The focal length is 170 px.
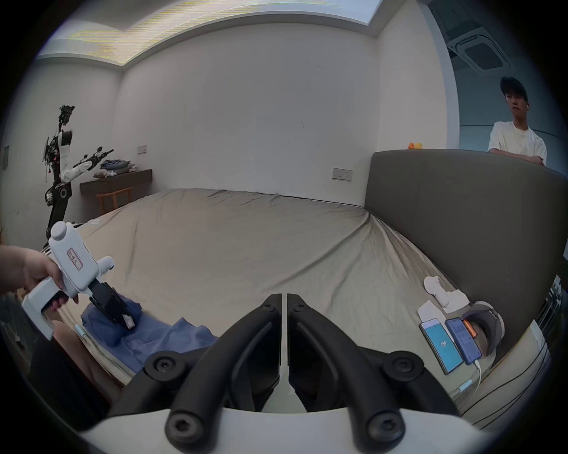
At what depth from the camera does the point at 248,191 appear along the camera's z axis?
1.448 meters

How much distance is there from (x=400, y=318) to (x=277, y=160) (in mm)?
1345

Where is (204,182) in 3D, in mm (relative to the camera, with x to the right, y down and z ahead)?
(-752, -427, 1452)

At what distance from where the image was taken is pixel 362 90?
40.93 inches

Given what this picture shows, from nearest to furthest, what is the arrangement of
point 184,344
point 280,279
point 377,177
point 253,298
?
point 184,344 → point 253,298 → point 280,279 → point 377,177

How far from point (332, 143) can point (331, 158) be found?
0.444 feet

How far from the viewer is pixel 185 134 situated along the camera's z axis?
1.282m

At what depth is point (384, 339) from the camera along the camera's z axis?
0.846ft

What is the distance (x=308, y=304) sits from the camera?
359 mm

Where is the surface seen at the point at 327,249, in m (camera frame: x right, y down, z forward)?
(0.160, 0.083, 0.603)

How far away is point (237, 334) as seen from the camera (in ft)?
0.209

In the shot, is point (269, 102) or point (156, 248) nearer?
point (156, 248)

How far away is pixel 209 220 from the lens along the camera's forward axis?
77.6 cm

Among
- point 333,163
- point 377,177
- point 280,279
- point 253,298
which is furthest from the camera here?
point 333,163

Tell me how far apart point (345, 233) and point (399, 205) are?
0.408 meters

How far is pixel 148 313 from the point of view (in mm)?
259

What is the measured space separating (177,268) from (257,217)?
51.1 centimetres

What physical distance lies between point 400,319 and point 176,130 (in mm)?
2026

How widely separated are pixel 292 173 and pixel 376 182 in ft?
2.272

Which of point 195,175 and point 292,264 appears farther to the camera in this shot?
point 195,175

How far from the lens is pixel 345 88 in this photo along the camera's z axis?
1.052 metres

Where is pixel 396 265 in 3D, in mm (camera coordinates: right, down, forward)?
(410, 139, 517)

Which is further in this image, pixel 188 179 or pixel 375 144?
pixel 188 179
